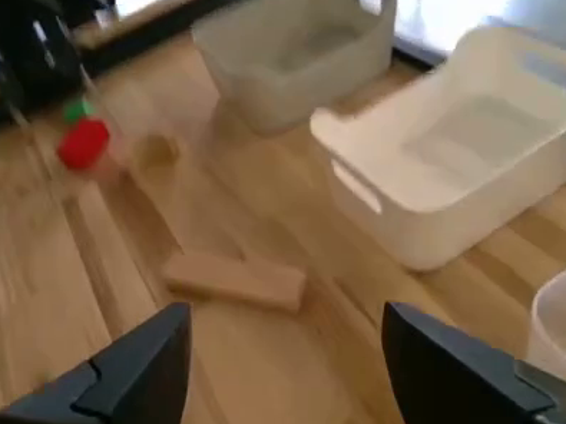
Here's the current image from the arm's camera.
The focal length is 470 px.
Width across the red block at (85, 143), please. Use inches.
roughly 1.7 in
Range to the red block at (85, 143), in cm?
roughly 53.2 cm
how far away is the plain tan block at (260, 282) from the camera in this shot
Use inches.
roughly 14.7 in
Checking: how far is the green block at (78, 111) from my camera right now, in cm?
roughly 59.1 cm
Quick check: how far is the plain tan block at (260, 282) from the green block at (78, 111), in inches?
roughly 14.7 in
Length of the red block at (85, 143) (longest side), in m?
roughly 0.064 m
